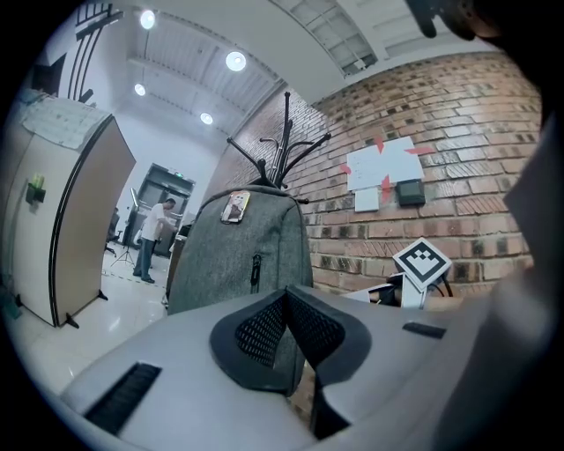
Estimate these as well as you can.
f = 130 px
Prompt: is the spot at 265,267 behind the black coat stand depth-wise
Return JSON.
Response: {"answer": false}

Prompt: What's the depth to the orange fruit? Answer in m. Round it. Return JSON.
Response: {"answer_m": null}

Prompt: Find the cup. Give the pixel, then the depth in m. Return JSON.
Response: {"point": null, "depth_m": null}

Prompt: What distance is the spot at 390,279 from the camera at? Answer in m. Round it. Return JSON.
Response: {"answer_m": 0.15}

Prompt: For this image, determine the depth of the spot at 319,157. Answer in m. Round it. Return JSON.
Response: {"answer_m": 0.71}

